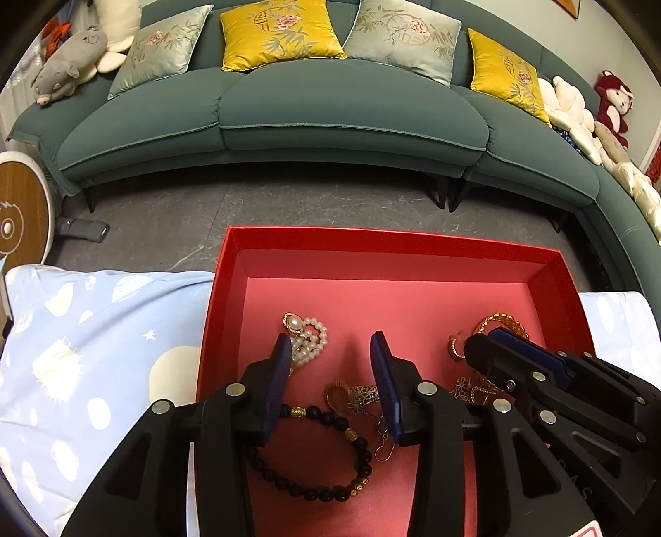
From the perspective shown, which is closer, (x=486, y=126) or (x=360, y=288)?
(x=360, y=288)

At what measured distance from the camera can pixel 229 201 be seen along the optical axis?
0.766 m

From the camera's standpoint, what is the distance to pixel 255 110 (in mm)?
478

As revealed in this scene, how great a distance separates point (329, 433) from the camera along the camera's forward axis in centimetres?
12.0

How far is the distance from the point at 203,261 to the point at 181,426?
653 mm

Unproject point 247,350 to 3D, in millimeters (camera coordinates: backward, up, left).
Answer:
(-141, -43, 50)

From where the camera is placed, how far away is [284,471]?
4.17 inches

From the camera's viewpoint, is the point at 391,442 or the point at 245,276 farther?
the point at 245,276

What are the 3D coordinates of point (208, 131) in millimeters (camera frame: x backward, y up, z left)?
(-499, 357, 302)

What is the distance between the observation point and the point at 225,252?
12.6 cm

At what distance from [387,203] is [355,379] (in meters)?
0.762

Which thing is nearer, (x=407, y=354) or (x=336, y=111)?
(x=407, y=354)

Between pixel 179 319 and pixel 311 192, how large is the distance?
28.92 inches

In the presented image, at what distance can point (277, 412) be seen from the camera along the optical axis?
80 mm

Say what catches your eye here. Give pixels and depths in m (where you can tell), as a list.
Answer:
- pink floor (554,271)
- gold clasp (308,337): 0.148 m
- pale blue printed cloth (83,339)

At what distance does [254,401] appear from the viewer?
74 mm

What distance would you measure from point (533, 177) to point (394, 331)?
79.0 cm

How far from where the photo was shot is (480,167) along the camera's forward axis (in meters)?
0.607
